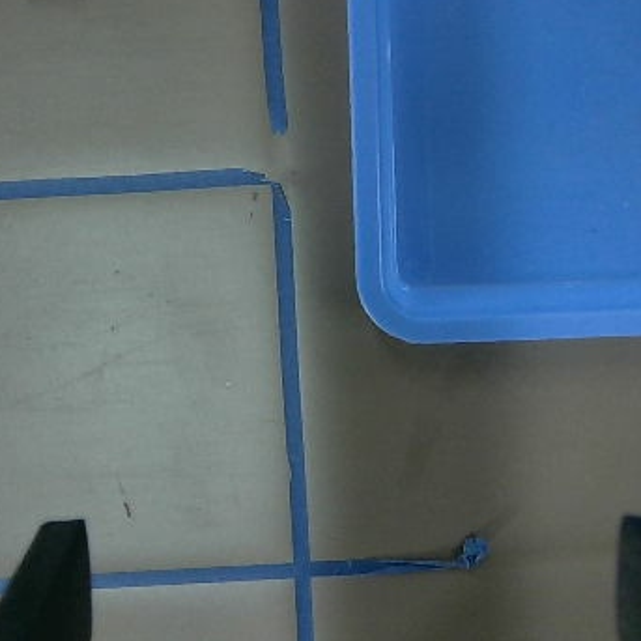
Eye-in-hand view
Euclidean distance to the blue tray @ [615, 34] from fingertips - 0.390 meters
